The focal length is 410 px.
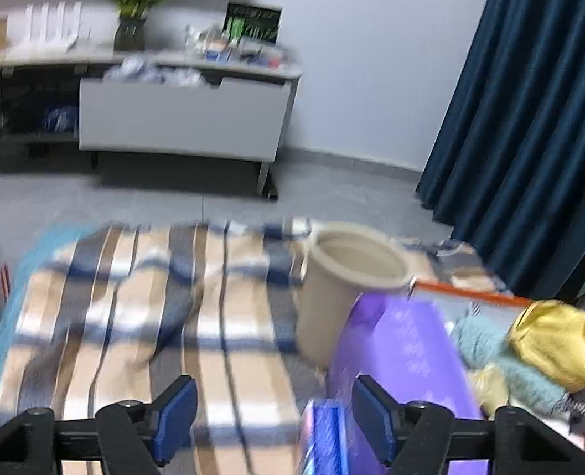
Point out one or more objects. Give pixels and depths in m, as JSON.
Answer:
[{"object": "yellow cloth", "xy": [559, 344], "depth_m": 0.278}, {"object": "purple soft pack", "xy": [404, 366], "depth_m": 0.242}, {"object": "beige bucket", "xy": [349, 293], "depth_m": 0.301}, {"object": "plaid cloth", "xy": [143, 321], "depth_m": 0.332}]

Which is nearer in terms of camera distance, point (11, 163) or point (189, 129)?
point (189, 129)

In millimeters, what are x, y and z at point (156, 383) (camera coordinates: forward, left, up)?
(301, 108, -115)

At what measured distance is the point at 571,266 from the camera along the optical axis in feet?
3.005

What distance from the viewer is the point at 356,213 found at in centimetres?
155.0

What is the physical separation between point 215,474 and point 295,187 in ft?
4.621

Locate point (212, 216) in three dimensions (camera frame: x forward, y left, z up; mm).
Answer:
(1310, 255, 71)

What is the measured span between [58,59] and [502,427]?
4.555 feet

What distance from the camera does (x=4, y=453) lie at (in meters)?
0.065

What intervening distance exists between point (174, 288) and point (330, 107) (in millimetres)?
1498

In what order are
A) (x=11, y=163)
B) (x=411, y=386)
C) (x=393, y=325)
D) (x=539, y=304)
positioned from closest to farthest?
1. (x=411, y=386)
2. (x=393, y=325)
3. (x=539, y=304)
4. (x=11, y=163)

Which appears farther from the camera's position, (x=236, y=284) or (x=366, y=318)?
(x=236, y=284)

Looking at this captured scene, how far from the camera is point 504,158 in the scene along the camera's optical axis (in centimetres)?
129.6

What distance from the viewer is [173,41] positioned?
4.564 ft

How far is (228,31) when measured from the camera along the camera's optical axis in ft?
4.479

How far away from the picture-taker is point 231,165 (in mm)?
1645

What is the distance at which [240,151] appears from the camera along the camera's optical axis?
124.8cm

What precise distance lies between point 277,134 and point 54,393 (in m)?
1.075
